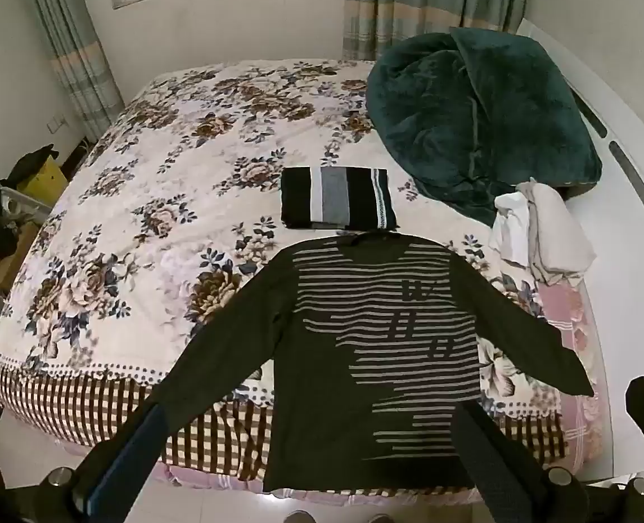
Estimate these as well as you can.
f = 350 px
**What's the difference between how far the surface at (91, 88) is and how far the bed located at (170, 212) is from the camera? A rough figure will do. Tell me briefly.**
It's 87 cm deeper.

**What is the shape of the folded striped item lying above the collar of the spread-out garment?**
Roughly rectangular

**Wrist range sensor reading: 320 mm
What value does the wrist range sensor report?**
The wrist range sensor reports 320 mm.

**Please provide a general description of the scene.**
A bed with a floral cover and a checked border stands in a room with pale walls and curtains. A dark long-sleeved top with light stripes is spread out on it, with a folded striped item just beyond the collar. A bundled dark green plush item and some white and beige fabric lie toward the right side.

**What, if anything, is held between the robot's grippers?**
Nothing is held

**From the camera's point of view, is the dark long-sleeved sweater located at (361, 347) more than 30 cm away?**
yes

